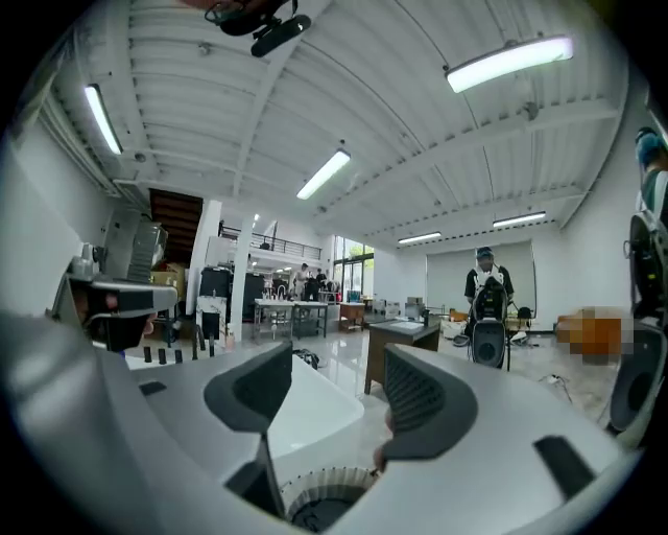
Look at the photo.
**Pick the nearer of point x=325, y=214 and point x=429, y=345.
[1] point x=325, y=214 [2] point x=429, y=345**
[2]

**What's the depth of point x=449, y=258 in this frame?
[1] 4.32m [2] 6.94m [3] 2.68m**
[1]

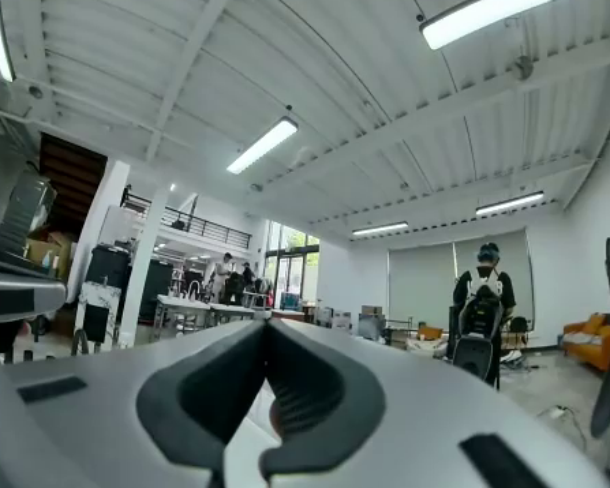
**Pick the nearer of point x=273, y=75 and point x=251, y=122.
[1] point x=251, y=122 [2] point x=273, y=75**
[2]

**What's the depth of point x=350, y=147 in this frame?
[1] 0.61m [2] 2.36m [3] 1.50m [4] 0.96m**
[2]

